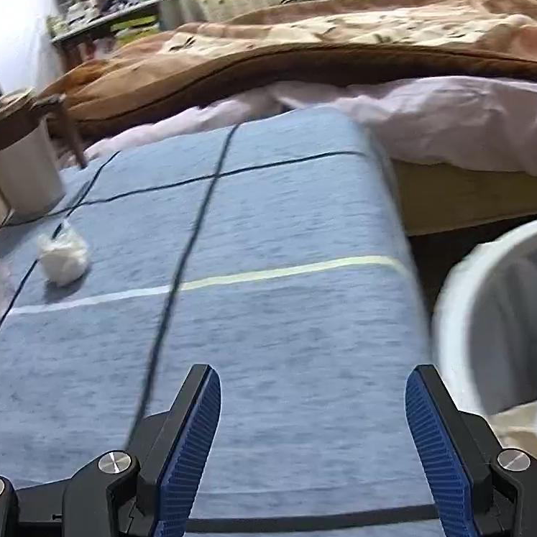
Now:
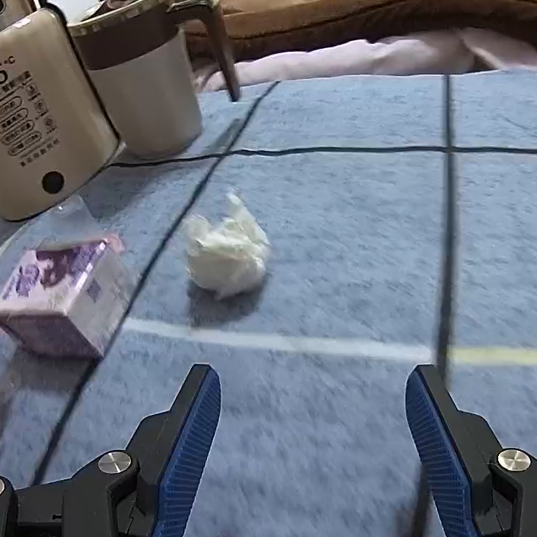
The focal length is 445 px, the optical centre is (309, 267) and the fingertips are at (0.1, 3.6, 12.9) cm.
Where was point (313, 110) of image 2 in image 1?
[136, 167]
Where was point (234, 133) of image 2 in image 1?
[84, 192]
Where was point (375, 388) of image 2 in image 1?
[135, 311]
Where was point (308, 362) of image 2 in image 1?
[103, 306]
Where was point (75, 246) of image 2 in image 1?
out of view
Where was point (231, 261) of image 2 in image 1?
[61, 258]
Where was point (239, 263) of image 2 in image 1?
[67, 259]
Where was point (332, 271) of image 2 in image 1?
[124, 259]
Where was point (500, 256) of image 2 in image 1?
[224, 230]
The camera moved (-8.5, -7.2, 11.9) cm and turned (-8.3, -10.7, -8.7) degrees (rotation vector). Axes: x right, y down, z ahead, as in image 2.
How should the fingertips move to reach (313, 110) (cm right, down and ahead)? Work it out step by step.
Match in image 1: (136, 167)
Lens distortion: too large to triangulate
Depth by eye ≈ 33.7 cm
Right of the camera ≈ 0.4 cm
Down from the camera ≈ -12.5 cm
From the fingertips = (right, down, depth) - fingertips = (0.4, -12.5, 33.7) - (0.1, 3.6, 12.9) = (0.3, -16.1, 20.8) cm
Is that point where the fingertips would close? no
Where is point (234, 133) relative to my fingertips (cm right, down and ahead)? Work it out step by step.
Match in image 1: (84, 192)
Lens distortion: too large to triangulate
Depth by eye ≈ 34.3 cm
Right of the camera ≈ -6.0 cm
Down from the camera ≈ -10.8 cm
From the fingertips = (right, down, depth) - fingertips = (-6.0, -10.8, 34.3) - (0.1, 3.6, 12.9) = (-6.1, -14.4, 21.4) cm
Is that point where the fingertips would close? no
